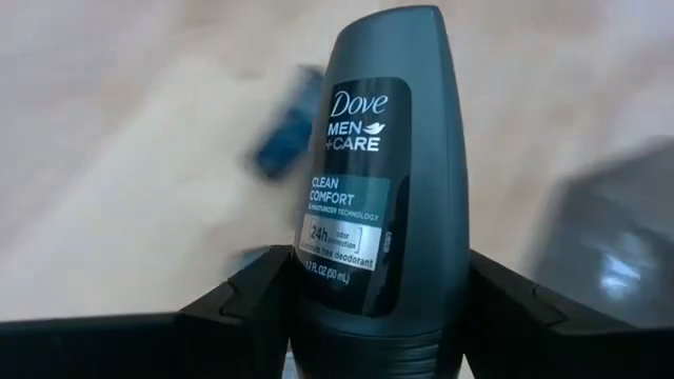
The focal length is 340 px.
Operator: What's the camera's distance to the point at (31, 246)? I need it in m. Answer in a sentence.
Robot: From the viewpoint of this photo, the point at (31, 246) is 0.209 m away.
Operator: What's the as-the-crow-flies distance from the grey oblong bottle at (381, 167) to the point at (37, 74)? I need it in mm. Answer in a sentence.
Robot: A straight line from the grey oblong bottle at (381, 167) to the point at (37, 74) would be 272 mm long.
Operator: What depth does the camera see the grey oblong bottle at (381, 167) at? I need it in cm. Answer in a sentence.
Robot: In camera coordinates, the grey oblong bottle at (381, 167) has a depth of 7.6 cm.
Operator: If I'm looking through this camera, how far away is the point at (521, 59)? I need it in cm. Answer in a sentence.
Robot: The estimated depth of the point at (521, 59) from the camera is 32.8 cm.
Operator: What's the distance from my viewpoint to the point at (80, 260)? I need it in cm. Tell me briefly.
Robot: The point at (80, 260) sits 21.4 cm from the camera.
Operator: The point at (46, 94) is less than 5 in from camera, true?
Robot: no
